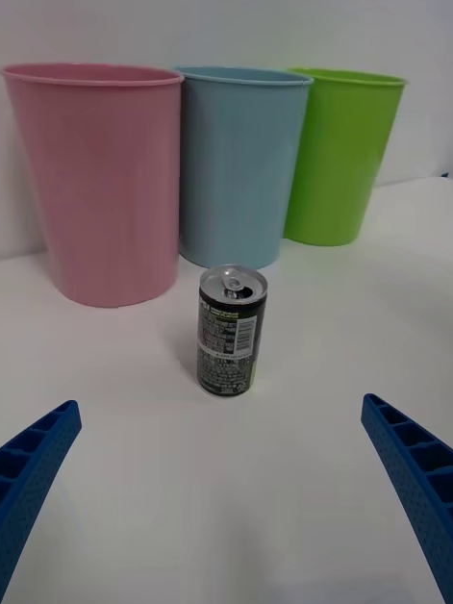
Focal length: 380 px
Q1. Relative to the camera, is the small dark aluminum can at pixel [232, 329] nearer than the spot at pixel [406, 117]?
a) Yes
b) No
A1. a

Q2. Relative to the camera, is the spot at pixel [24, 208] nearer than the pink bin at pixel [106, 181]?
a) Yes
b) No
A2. b

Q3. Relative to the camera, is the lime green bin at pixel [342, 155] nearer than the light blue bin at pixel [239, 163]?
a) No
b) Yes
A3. a

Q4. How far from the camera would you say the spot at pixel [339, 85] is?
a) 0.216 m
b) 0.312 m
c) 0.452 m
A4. c

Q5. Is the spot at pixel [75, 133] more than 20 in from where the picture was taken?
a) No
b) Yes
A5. a

